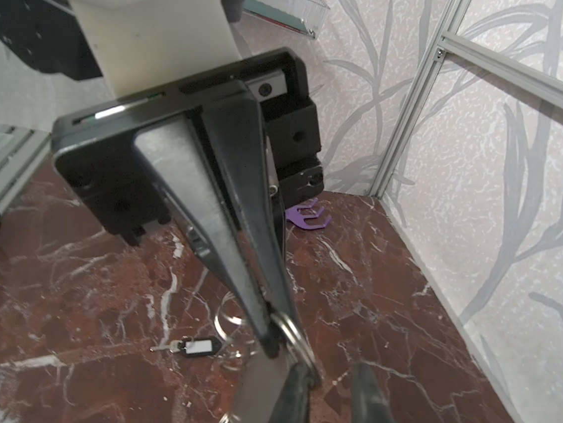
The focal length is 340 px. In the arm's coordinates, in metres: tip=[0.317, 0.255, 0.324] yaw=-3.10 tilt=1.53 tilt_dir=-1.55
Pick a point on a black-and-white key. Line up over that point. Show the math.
Black-and-white key: at (197, 346)
Going straight down, the gripper lands: below the image
Offset right in the image ≈ -0.061 m
Offset up in the image ≈ 0.220 m
Image right, in the arm's axes = (cos(yaw), sin(yaw)) = (cos(-3.10), sin(-3.10)) = (-0.999, -0.042)
Image up, in the arm's axes = (-sin(yaw), cos(yaw)) = (0.042, -0.999)
Move = offset right * image right + offset up * image up = -0.061 * (-0.999, -0.042) + 0.220 * (0.042, -0.999) = (0.070, -0.217) m
Goal = tip + move = (0.317, 0.255) + (0.070, -0.217) = (0.387, 0.038) m
Length of the move = sqrt(0.070^2 + (-0.217)^2) = 0.228 m
Lined up already (within 0.02 m)? 0.228 >= 0.02, so no
